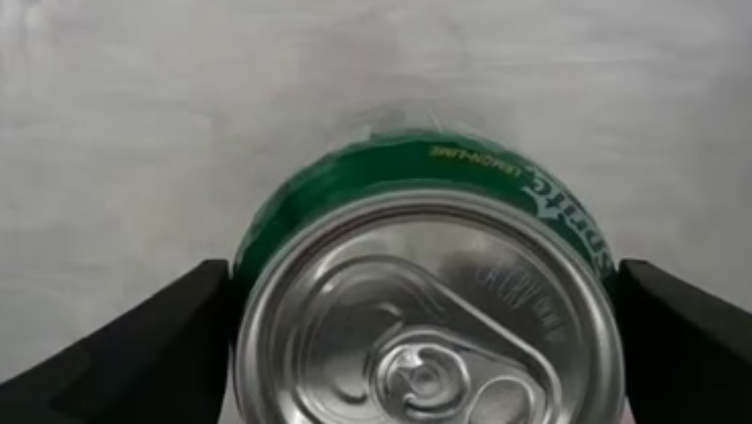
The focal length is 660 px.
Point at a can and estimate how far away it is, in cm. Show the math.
Position in the image: (430, 384)
Edges: (239, 337), (614, 330)
Size in the image = sqrt((614 - 239)^2 + (337 - 330)^2) = 375 px
True size ≈ 5.2 cm
Depth = focal length * true size / size in the image = 660 * 5.2 / 375 = 9.2 cm
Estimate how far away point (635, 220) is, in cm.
21.8
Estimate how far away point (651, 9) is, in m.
0.205
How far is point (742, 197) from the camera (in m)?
0.216
